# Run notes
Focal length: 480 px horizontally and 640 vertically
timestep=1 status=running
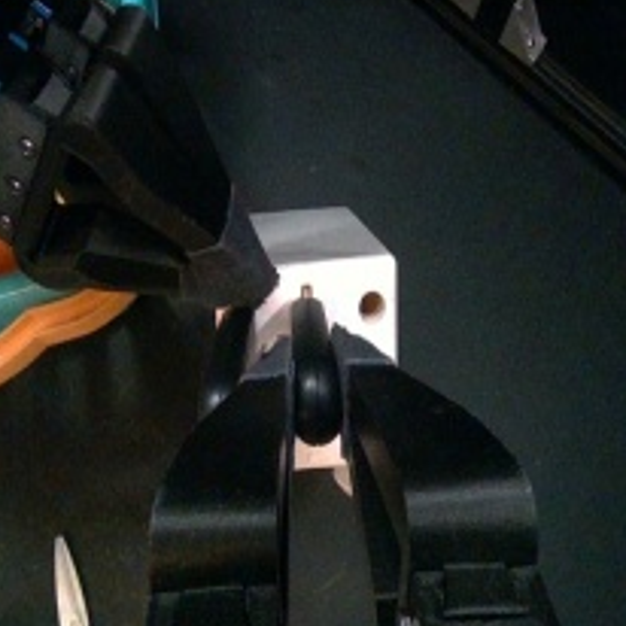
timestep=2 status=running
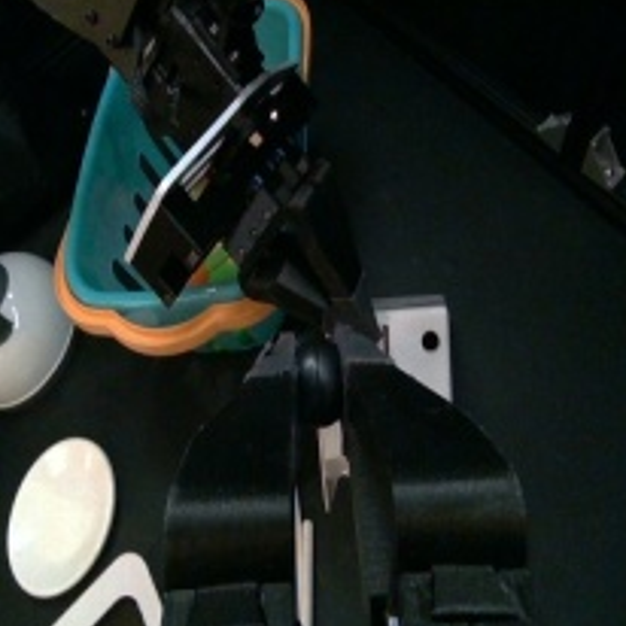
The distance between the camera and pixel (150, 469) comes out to 16.7 inches.
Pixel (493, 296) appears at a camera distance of 16.8 inches.
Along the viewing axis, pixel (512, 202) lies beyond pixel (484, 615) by 15.4 inches.
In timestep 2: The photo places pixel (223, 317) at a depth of 12.9 inches.
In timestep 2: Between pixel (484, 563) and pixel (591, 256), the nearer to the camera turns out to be pixel (484, 563).
